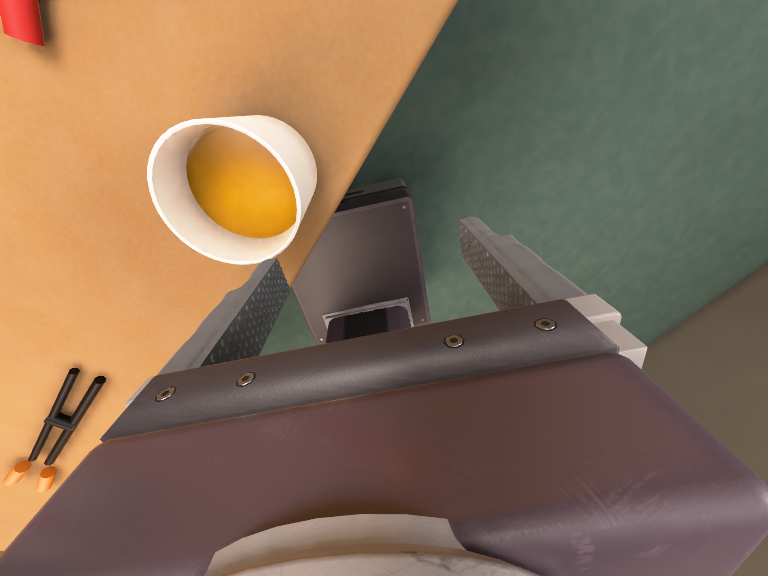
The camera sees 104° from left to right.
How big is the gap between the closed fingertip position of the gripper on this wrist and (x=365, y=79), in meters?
0.147

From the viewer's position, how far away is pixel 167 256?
296mm

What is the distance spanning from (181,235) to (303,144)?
4.41 inches

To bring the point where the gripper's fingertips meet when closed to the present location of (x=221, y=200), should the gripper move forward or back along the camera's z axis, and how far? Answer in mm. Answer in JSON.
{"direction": "forward", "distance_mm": 31}

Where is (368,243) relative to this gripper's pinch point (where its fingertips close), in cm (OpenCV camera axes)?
(-3.4, -10.3, 63.8)

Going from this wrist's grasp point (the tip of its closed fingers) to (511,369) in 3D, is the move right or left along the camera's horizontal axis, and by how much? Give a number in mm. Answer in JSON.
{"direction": "right", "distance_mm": 33}

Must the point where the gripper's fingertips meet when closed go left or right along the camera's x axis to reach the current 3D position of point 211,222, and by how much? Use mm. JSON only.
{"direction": "left", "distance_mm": 118}

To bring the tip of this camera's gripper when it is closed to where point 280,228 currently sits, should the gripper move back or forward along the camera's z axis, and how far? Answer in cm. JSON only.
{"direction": "forward", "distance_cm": 4.5}

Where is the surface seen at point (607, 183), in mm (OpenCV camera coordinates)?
(760, -355, 1017)

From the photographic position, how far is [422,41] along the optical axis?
219mm

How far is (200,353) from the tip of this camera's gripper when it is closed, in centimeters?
10.6

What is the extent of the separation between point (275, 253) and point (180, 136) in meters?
0.083

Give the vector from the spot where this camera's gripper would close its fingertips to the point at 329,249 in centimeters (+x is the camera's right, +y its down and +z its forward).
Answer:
(-14.2, -8.7, 64.1)

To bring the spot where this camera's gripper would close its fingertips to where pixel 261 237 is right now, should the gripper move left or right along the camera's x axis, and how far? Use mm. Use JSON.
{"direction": "left", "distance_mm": 87}

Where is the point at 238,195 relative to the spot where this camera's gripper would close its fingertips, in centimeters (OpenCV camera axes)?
(-9.6, -4.7, 3.0)

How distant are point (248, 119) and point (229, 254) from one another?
0.087 m

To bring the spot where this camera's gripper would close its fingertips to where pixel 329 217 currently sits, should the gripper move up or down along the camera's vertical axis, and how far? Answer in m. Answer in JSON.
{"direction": "up", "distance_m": 0.049}

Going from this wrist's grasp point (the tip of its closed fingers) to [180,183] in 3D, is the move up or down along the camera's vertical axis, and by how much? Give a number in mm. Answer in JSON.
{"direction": "up", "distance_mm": 50}

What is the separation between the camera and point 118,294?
316 mm

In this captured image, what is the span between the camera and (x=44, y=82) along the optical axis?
8.62 inches
